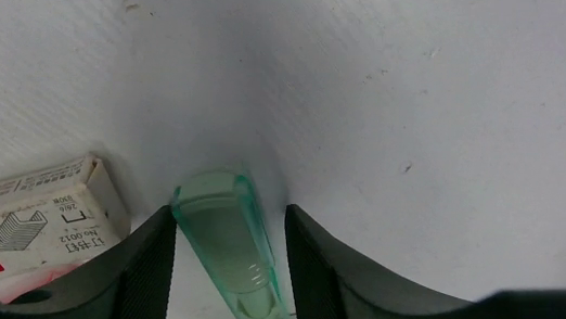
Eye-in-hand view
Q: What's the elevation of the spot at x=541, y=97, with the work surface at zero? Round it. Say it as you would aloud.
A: zero inches
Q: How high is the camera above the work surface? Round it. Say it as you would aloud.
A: four inches
